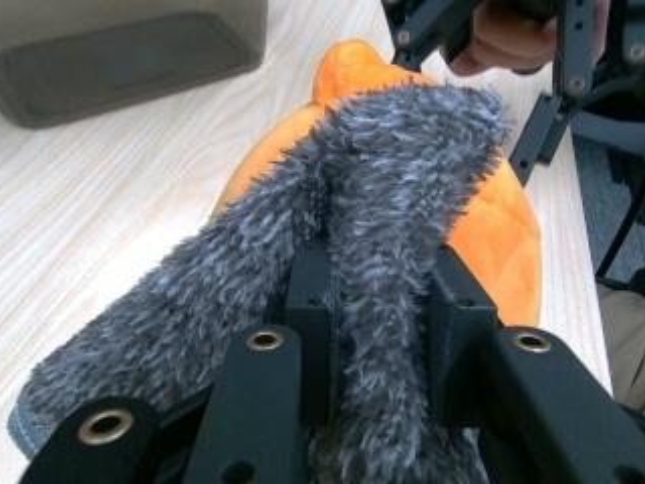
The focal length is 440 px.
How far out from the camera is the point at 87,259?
9.25 inches

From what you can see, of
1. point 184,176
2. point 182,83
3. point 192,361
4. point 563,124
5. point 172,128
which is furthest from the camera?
point 182,83

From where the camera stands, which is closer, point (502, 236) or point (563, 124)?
point (502, 236)

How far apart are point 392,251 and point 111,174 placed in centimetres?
24.3

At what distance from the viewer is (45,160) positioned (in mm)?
280

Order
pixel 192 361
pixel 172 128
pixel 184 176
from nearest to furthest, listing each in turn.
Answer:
pixel 192 361 → pixel 184 176 → pixel 172 128

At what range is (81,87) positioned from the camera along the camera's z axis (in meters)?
0.29

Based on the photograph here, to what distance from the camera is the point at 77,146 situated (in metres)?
0.29

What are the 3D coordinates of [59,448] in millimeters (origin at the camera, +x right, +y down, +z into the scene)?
(-32, 25, 54)

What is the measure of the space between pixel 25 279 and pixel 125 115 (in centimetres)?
14.1

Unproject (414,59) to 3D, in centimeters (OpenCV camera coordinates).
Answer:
(4.0, -7.9, 18.7)

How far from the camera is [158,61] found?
0.31m

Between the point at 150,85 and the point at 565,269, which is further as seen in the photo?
the point at 150,85

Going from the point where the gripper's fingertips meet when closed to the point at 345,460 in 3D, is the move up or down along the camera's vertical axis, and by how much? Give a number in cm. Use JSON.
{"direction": "down", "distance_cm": 3.1}

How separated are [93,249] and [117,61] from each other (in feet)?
0.44

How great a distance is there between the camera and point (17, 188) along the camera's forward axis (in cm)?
26.4

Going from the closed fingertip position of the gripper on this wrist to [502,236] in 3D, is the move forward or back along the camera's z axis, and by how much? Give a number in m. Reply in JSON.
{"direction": "forward", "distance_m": 0.019}

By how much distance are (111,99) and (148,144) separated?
0.157ft

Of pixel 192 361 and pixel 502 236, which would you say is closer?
pixel 192 361

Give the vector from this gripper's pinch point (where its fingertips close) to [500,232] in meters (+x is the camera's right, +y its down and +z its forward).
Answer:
(0.041, -0.009, 0.019)

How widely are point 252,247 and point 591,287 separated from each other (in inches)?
8.95

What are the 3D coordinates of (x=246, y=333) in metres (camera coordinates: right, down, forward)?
(-0.013, 0.015, 0.073)

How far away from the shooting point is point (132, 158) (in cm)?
28.7

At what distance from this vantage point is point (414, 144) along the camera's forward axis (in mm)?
97

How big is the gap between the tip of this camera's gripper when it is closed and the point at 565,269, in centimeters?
19.1

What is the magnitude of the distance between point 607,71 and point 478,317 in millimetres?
145

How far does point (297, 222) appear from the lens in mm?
104
